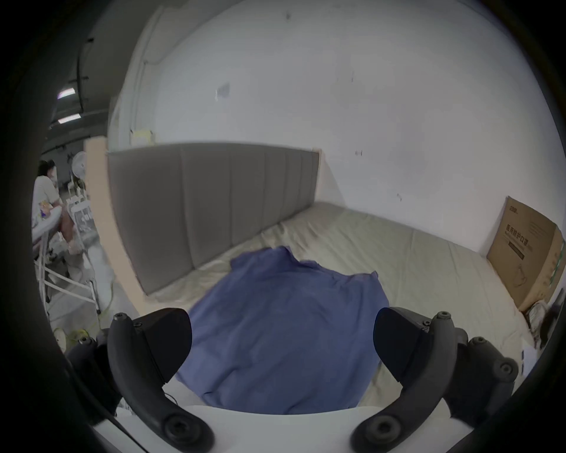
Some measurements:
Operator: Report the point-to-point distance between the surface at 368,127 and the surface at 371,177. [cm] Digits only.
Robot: 34.1
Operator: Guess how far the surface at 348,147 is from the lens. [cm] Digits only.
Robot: 99.8
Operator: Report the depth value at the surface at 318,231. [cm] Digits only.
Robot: 73.3
